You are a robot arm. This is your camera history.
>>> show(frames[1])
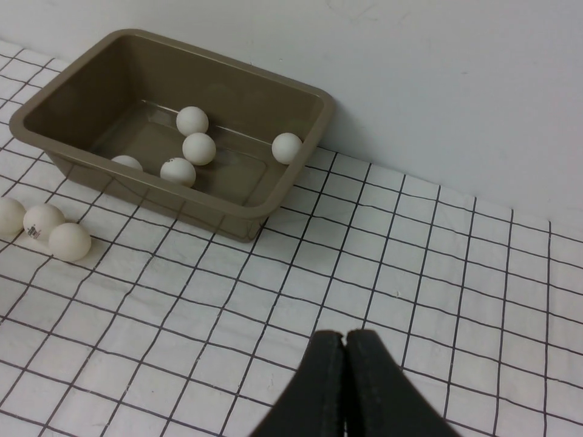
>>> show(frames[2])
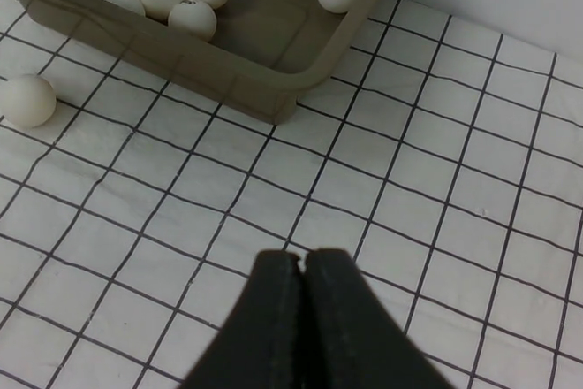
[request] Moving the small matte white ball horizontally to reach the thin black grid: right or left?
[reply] right
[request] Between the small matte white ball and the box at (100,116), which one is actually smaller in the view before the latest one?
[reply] the small matte white ball
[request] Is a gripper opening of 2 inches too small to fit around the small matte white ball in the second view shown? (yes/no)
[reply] no
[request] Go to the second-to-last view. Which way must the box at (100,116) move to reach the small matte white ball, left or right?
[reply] left
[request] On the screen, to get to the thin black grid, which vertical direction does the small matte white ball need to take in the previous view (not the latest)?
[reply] down
